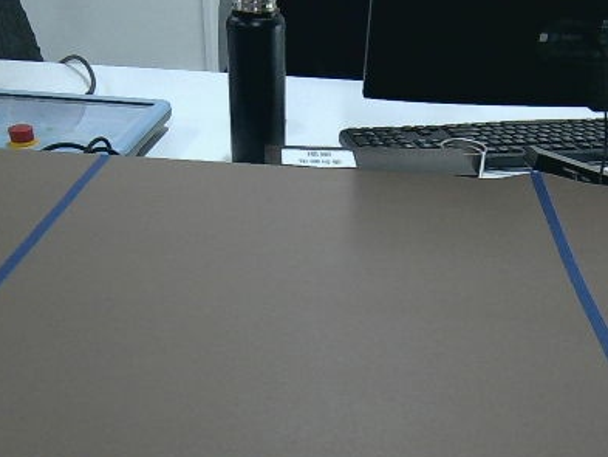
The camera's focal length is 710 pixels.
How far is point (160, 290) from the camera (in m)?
0.473
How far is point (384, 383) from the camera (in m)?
0.403
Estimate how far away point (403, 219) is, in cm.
57.9
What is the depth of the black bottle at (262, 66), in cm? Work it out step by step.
True size ~ 6.6 cm
Edge pixels: (228, 66), (283, 66)
Apparent size = 283 - 228 = 55 px
Distance = focal length * true size / apparent size = 710 * 6.6 / 55 = 85.2 cm
